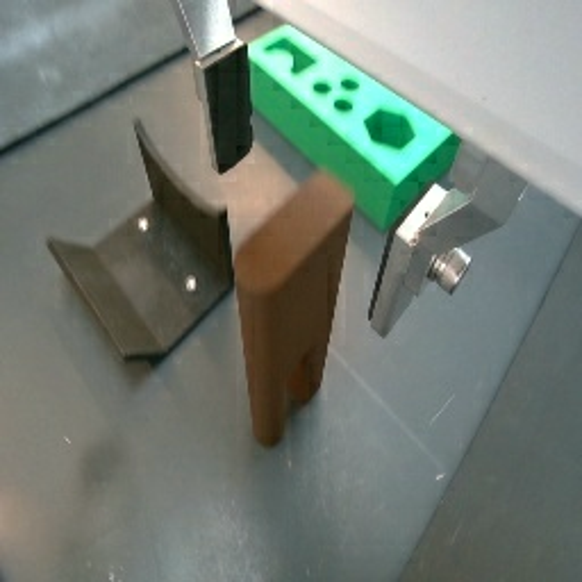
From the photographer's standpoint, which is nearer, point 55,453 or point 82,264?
point 55,453

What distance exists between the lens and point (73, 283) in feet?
0.917

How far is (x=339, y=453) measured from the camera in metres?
0.261

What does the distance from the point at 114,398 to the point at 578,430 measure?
321 mm

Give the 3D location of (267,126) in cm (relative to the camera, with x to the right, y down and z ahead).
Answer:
(-2.1, -15.1, 43.1)

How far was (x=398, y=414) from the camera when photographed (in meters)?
0.275

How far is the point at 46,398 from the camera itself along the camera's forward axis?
27.4cm

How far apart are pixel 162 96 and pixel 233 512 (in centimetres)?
38.9

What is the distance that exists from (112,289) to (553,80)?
12.26 inches

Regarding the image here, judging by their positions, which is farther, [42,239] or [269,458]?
[42,239]

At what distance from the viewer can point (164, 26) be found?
0.483m

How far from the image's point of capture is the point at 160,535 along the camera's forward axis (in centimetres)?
23.5

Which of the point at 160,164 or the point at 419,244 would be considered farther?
the point at 160,164

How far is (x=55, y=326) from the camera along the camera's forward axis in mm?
303

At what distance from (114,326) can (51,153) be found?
235mm

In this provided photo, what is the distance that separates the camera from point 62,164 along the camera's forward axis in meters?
0.393

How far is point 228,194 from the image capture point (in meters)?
0.378

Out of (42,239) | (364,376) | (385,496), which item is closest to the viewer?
(385,496)

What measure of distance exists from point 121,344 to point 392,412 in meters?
0.208

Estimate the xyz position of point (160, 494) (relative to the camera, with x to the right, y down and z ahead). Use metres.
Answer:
(-0.086, 0.107, 0.246)

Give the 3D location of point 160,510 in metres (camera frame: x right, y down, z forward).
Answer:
(-0.085, 0.113, 0.241)

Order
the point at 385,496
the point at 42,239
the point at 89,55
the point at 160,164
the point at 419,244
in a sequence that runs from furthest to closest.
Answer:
the point at 89,55 → the point at 42,239 → the point at 160,164 → the point at 385,496 → the point at 419,244

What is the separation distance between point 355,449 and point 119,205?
292mm
